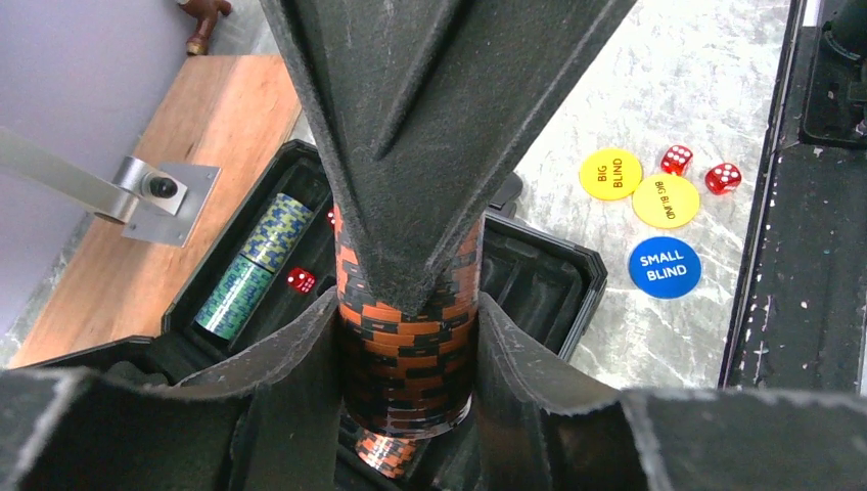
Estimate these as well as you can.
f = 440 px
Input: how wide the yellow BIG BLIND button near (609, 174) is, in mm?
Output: 49
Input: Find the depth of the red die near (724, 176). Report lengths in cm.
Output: 32.7
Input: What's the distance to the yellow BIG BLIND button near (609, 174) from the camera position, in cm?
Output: 37.0
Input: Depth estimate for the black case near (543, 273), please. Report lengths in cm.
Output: 33.4
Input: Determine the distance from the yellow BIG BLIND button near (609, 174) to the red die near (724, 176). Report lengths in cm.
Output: 8.2
